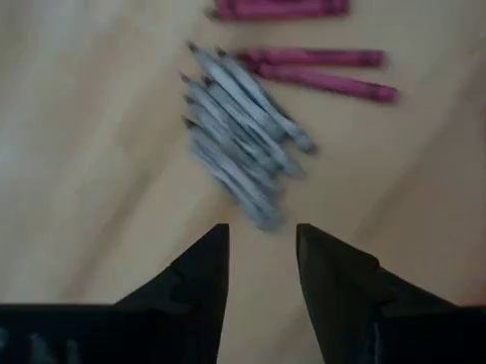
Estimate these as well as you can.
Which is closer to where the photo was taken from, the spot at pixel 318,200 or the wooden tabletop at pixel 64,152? the spot at pixel 318,200
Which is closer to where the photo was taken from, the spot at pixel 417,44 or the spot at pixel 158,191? the spot at pixel 417,44
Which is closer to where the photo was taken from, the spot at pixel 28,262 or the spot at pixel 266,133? the spot at pixel 266,133
